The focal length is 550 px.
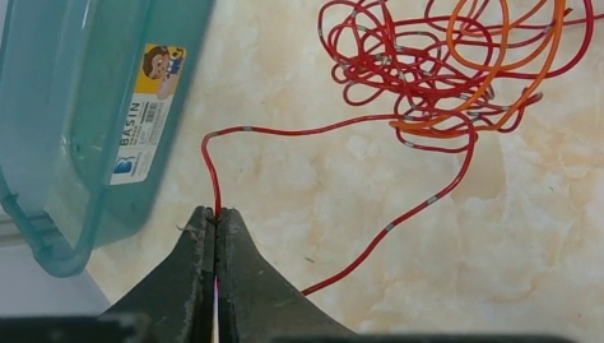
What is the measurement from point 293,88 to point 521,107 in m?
0.16

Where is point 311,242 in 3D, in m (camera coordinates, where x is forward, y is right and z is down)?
(0.396, 0.005, 0.050)

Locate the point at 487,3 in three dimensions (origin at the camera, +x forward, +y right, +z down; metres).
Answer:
(0.310, 0.098, -0.091)

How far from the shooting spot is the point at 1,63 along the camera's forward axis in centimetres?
55.7

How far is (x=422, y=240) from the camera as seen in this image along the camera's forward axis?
34.3cm

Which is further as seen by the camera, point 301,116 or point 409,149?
point 301,116

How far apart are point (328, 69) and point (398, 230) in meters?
0.12

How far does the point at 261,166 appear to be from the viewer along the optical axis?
1.386 ft

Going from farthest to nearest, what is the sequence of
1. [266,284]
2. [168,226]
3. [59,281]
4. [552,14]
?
[59,281] → [168,226] → [552,14] → [266,284]

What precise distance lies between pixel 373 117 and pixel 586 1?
0.13 meters

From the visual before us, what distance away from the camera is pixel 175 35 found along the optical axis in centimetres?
42.1

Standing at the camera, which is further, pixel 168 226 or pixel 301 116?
pixel 168 226

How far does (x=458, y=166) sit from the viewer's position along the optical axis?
326 mm

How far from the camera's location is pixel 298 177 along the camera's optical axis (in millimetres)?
401

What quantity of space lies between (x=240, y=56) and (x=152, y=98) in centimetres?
7.8

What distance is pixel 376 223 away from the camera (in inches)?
14.23

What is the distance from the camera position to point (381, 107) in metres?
0.35

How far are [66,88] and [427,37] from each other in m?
0.44

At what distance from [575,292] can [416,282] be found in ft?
0.28

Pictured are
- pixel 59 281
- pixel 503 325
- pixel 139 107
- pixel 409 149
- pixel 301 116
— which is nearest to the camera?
pixel 503 325

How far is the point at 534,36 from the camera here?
29.6cm

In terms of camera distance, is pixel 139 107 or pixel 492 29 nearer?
pixel 492 29

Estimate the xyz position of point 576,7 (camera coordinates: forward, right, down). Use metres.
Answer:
(0.285, 0.131, -0.080)
